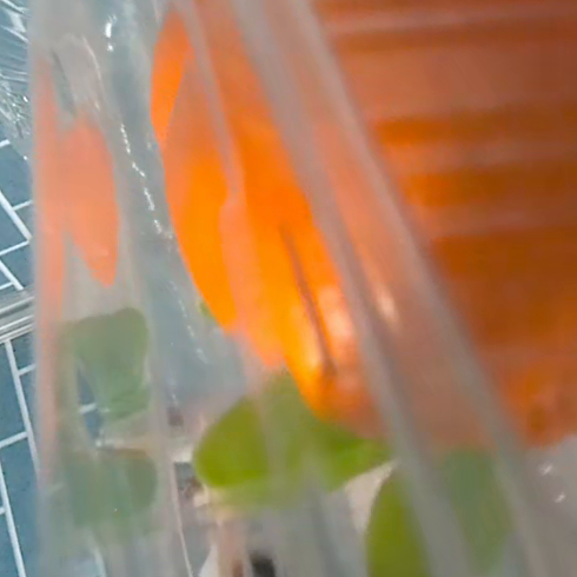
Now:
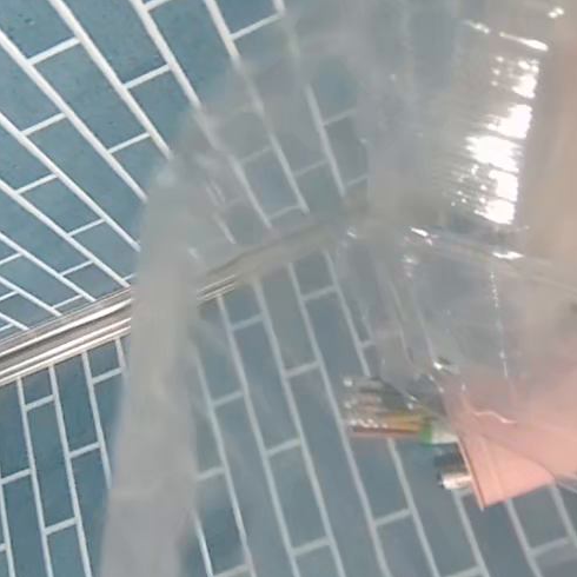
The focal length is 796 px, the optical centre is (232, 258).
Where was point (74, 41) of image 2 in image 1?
out of view
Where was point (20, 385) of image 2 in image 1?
out of view
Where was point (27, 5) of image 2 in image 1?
out of view
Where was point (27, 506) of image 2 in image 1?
out of view
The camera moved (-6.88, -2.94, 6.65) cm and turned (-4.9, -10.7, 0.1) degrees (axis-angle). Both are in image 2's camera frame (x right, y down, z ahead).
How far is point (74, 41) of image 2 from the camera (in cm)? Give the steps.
In image 1: out of view, so can't triangulate
Depth by eye ~ 51.0 cm
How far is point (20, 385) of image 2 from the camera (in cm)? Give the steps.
In image 1: out of view, so can't triangulate
Depth by eye ~ 88.6 cm
